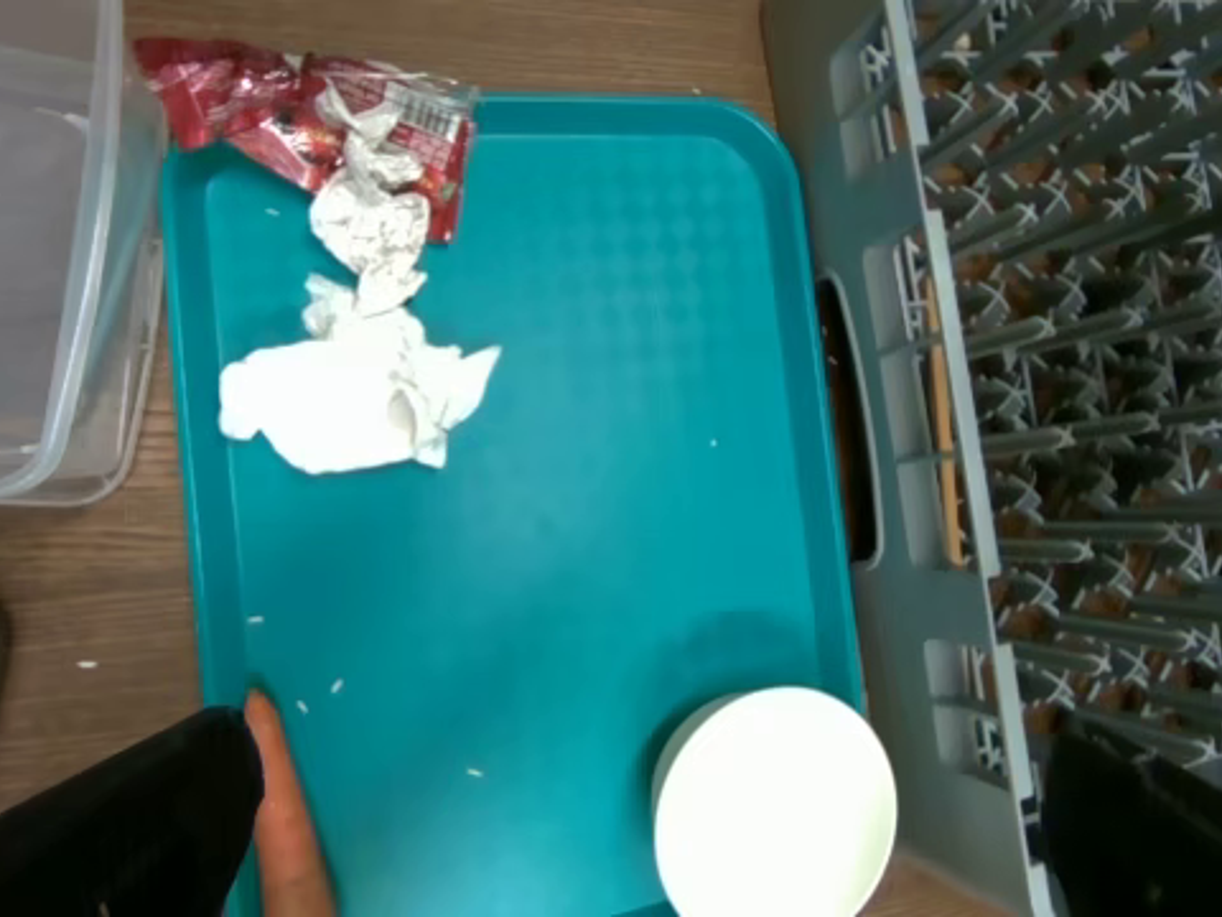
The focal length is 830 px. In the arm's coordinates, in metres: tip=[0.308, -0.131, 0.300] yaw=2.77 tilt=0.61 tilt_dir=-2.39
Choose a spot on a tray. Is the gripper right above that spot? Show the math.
Tray: pixel (535, 594)
Spot straight below the gripper: (461, 586)
Error right in the picture ≈ 0.035 m
Error up in the picture ≈ -0.004 m
Picture right, in the arm's axes = (cos(yaw), sin(yaw)) = (cos(2.77), sin(2.77)) = (-0.932, 0.363)
Picture up, in the arm's axes = (-sin(yaw), cos(yaw)) = (-0.363, -0.932)
Move = error right × picture right + error up × picture up = 0.035 × (-0.932, 0.363) + (-0.004) × (-0.363, -0.932) = (-0.031, 0.016) m
Target = tip + move = (0.308, -0.131) + (-0.031, 0.016) = (0.277, -0.115) m
Length of the move = √((-0.031)² + 0.016²) = 0.035 m
Lined up (within 0.02 m)? 0.035 ≥ 0.02, so no
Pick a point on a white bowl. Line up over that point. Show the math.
White bowl: pixel (772, 780)
Spot straight below the gripper: (461, 586)
Error right in the picture ≈ 0.136 m
Error up in the picture ≈ -0.085 m
Picture right, in the arm's axes = (cos(yaw), sin(yaw)) = (cos(2.77), sin(2.77)) = (-0.932, 0.363)
Picture up, in the arm's axes = (-sin(yaw), cos(yaw)) = (-0.363, -0.932)
Move = error right × picture right + error up × picture up = 0.136 × (-0.932, 0.363) + (-0.085) × (-0.363, -0.932) = (-0.096, 0.129) m
Target = tip + move = (0.308, -0.131) + (-0.096, 0.129) = (0.212, -0.002) m
Length of the move = √((-0.096)² + 0.129²) = 0.161 m
Already lined up (within 0.02 m)? 0.161 ≥ 0.02, so no
